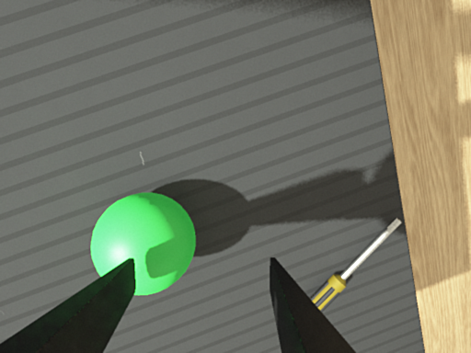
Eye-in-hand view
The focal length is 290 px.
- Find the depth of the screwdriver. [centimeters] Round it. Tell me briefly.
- The image puts the screwdriver at a depth of 22cm.
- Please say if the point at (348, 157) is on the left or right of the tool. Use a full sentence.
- Relative to my fingers, the point at (348, 157) is on my right.
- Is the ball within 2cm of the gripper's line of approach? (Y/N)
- N
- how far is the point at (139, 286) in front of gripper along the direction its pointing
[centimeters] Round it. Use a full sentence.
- Depth-wise, along the approach, the point at (139, 286) lies in front of the fingers by 1cm.
